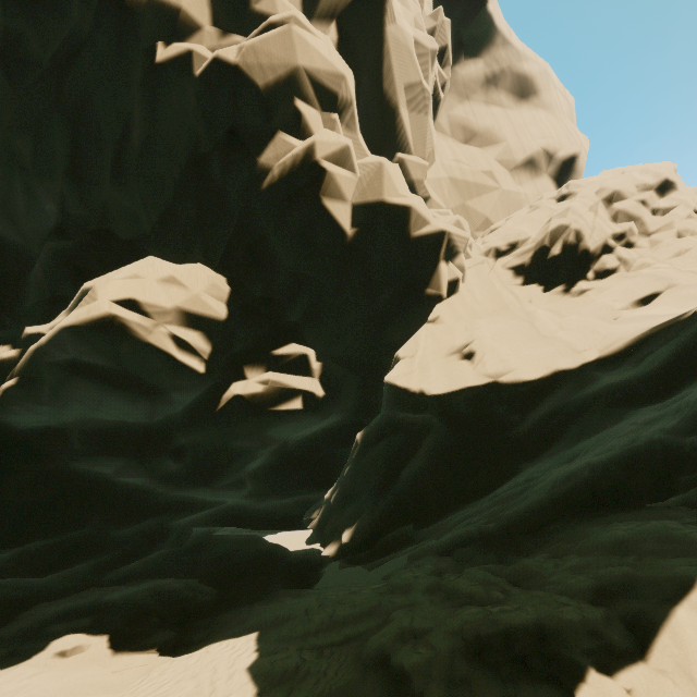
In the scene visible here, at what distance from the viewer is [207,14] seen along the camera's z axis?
11.3m

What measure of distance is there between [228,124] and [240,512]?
1544 cm

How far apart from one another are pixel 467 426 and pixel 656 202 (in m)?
11.0

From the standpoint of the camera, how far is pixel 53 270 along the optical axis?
1174cm

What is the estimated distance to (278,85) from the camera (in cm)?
1099

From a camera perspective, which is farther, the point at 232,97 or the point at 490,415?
the point at 232,97

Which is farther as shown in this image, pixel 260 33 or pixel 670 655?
pixel 260 33

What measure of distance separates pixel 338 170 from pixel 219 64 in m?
4.83

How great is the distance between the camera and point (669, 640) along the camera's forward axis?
6613 mm

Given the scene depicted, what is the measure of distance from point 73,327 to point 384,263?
8.77 meters

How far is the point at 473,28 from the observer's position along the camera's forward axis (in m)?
21.6

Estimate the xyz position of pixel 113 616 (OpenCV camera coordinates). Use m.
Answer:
(-7.38, 8.44, 10.96)

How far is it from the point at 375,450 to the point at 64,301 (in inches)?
445

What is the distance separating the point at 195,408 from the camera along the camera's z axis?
1121 cm

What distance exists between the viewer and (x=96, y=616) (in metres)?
11.0

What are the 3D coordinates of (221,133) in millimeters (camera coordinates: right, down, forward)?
(-4133, -7006, 11352)

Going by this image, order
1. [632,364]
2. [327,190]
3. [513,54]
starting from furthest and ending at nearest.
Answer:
[513,54] > [327,190] > [632,364]

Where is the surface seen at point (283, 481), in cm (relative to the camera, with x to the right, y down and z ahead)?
(-251, 518, 1352)

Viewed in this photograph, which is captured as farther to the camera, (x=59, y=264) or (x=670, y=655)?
(x=59, y=264)

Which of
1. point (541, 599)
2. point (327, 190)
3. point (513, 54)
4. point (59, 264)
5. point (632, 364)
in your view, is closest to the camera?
point (632, 364)

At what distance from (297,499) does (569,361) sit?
41.4 feet

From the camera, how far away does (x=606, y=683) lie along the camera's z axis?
6.17m

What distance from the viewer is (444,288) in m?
11.8
